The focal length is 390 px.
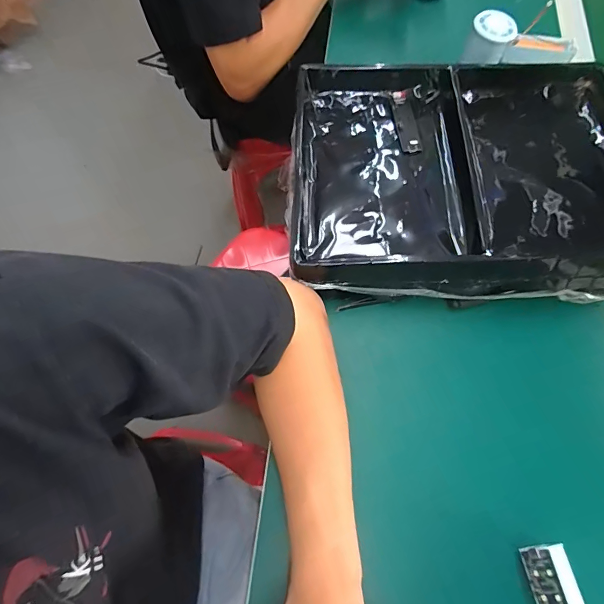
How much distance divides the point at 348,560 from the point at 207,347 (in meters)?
0.210

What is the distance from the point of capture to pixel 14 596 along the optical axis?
221mm

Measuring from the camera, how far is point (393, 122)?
0.466 m

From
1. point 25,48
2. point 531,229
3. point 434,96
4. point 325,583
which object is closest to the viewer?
point 325,583

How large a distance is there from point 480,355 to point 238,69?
1.624 feet

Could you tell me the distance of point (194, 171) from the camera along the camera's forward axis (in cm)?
186.5

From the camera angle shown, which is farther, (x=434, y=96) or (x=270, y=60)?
(x=270, y=60)

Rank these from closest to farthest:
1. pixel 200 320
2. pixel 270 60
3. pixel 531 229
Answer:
1. pixel 200 320
2. pixel 531 229
3. pixel 270 60

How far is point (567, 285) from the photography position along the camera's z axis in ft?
1.236

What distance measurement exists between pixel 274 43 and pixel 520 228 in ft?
1.388

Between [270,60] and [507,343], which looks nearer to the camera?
[507,343]

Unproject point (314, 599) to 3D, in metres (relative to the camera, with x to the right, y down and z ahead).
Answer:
(0.010, 0.224, 0.297)

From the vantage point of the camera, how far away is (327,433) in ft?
1.102

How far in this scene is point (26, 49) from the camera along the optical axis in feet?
5.590

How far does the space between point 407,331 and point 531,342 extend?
0.124m

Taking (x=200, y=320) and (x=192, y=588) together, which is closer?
(x=200, y=320)

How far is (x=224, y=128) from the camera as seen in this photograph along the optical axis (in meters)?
0.936

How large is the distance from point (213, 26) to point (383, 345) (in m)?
0.579

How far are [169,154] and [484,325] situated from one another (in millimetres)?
1790

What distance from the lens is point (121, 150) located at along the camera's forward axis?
1.812 m

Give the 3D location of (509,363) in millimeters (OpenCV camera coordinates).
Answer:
(215, 64, 396)

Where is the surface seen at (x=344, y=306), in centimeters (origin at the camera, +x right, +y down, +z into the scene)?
(4.7, 0.5, 42.4)

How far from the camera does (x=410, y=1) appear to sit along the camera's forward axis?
0.605 metres
